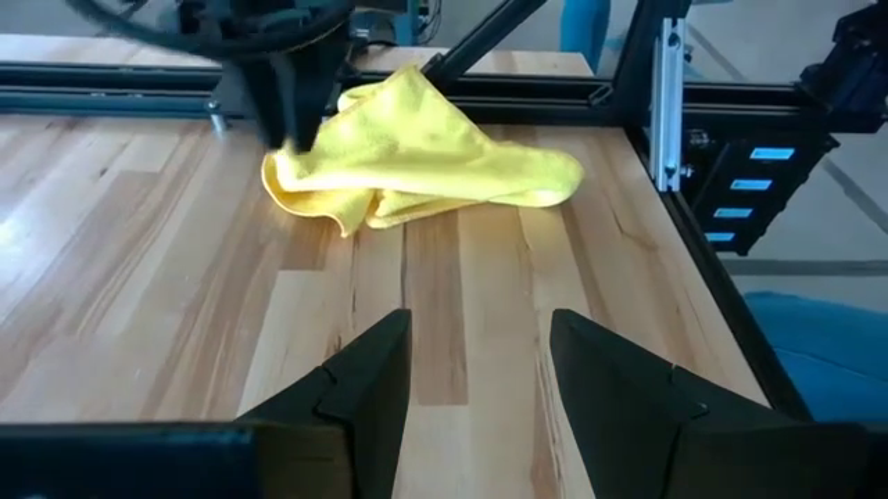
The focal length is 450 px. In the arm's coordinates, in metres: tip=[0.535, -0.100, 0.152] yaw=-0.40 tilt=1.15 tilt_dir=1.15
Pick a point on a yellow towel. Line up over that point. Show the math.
Yellow towel: at (403, 164)
Spot straight below the gripper: below the picture
Gap right in the picture: about -0.041 m
Gap up in the picture: about 0.241 m
Picture right, in the arm's axes = (cos(yaw), sin(yaw)) = (cos(-0.40), sin(-0.40)) = (0.921, -0.389)
Picture up, in the arm's axes = (-sin(yaw), cos(yaw)) = (0.389, 0.921)
Move = gap right * picture right + gap up * picture up = -0.041 * (0.921, -0.389) + 0.241 * (0.389, 0.921) = (0.056, 0.238) m
New position = tip + move = (0.535, -0.100) + (0.056, 0.238) = (0.591, 0.138) m
Length of the move = sqrt(0.056^2 + 0.238^2) = 0.244 m
Lined up already (within 0.02 m)? 0.244 >= 0.02, so no
